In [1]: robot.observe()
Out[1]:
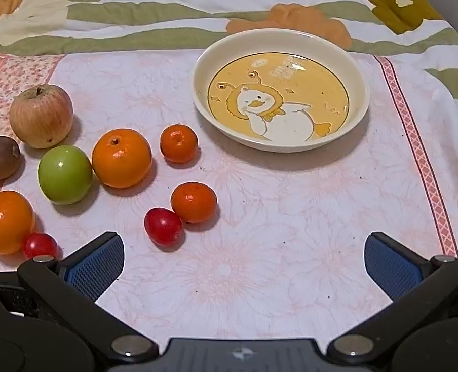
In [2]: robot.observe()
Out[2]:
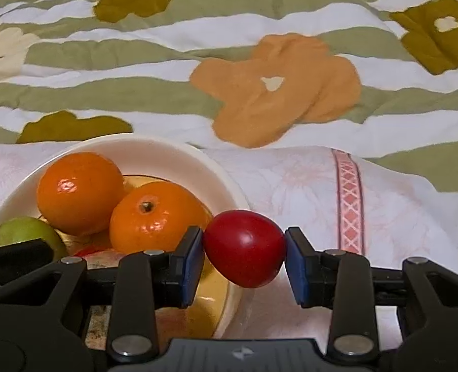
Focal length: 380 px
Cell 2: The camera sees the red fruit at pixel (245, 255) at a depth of 0.131 meters.
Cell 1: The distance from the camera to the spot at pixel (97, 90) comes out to 0.444 meters.
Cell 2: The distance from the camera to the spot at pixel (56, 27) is 0.808 meters.
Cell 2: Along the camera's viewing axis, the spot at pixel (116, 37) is 0.736 meters out.
